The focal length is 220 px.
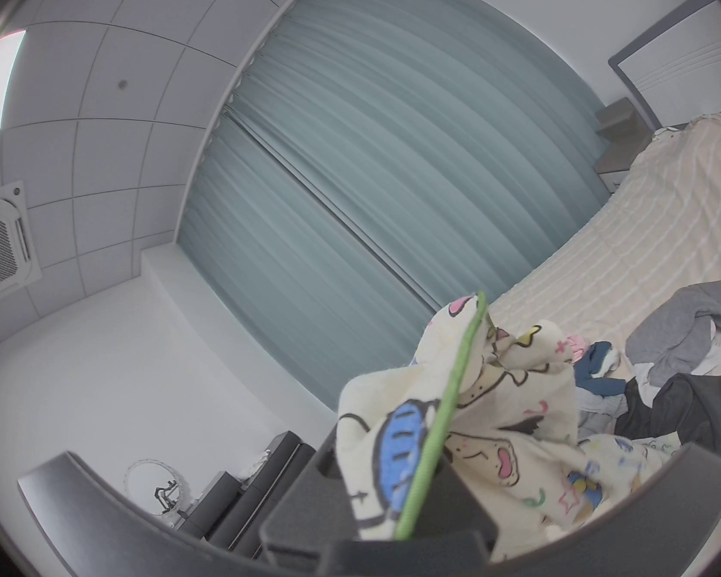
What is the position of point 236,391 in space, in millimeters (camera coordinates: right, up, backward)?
(-1205, -1002, -1928)

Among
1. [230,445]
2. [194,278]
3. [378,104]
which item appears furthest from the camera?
[194,278]

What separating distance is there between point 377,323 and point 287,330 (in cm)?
87.0

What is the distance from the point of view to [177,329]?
1991 millimetres

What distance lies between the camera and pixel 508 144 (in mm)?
947

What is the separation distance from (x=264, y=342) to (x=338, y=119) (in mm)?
2039

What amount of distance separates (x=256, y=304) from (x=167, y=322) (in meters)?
1.149

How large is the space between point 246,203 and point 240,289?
2.664 feet

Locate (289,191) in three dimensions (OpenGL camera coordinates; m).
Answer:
(-0.519, 0.693, -1.496)

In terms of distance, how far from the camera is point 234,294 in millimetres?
2083

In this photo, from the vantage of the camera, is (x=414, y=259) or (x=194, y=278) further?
(x=194, y=278)

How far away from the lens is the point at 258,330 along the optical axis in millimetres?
2124

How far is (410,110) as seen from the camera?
3.470 feet

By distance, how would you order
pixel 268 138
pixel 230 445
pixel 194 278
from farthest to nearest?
1. pixel 194 278
2. pixel 230 445
3. pixel 268 138

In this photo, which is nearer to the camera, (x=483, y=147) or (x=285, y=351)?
(x=483, y=147)

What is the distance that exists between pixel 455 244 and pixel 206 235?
7.391 ft

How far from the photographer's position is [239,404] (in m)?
1.995

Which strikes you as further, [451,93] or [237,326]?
[237,326]

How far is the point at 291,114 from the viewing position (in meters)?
1.285

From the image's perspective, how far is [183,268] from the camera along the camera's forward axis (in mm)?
2109

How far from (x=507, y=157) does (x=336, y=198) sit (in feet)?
3.514

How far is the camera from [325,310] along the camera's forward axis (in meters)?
1.752

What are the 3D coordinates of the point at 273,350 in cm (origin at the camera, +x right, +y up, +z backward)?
(-87.4, -62.6, -214.5)
